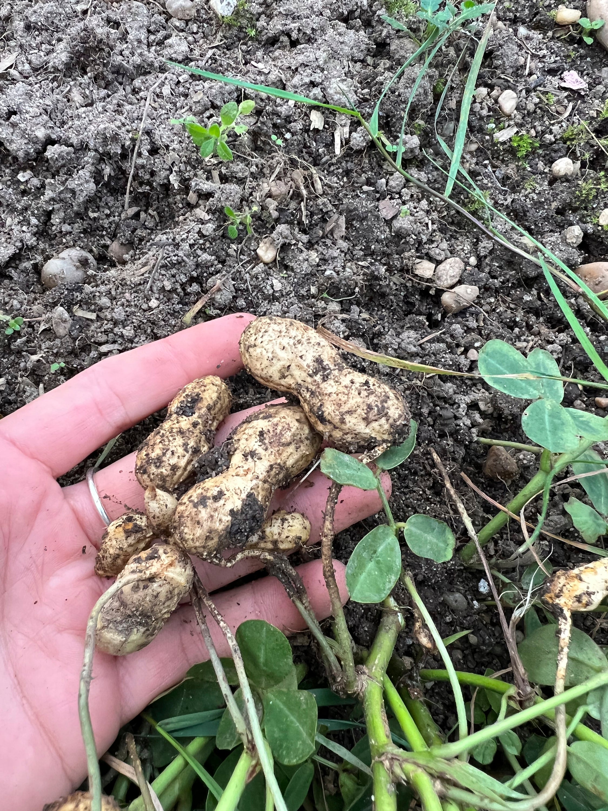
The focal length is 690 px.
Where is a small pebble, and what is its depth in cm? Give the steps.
Pixel: (67, 268)
Edges: (40, 278), (92, 258)
Span in the image = √((92 − 40)² + (278 − 258)²) = 56 px
Actual span ≈ 1.8 cm
Depth = focal length × actual span ÷ span in the image = 690 × 1.8 ÷ 56 = 22.2 cm
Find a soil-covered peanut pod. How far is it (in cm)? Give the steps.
Pixel: (324, 385)
Edges: (246, 327), (404, 440)
Span in the image = √((404 − 246)² + (440 − 327)²) = 194 px
Actual span ≈ 5.4 cm
Depth = focal length × actual span ÷ span in the image = 690 × 5.4 ÷ 194 = 19.2 cm
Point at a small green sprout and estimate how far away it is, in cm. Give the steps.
Pixel: (217, 130)
Edges: (194, 143), (254, 105)
Span in the image = √((254 − 194)² + (143 − 105)²) = 71 px
Actual span ≈ 2.1 cm
Depth = focal length × actual span ÷ span in the image = 690 × 2.1 ÷ 71 = 20.4 cm
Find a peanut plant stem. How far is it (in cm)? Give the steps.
Pixel: (336, 592)
Edges: (332, 482), (348, 691)
Span in the image = √((348 − 332)² + (691 − 482)²) = 210 px
Actual span ≈ 5.3 cm
Depth = focal length × actual span ÷ span in the image = 690 × 5.3 ÷ 210 = 17.4 cm
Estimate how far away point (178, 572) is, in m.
0.178
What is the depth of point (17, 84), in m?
0.228
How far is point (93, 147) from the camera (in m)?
0.221
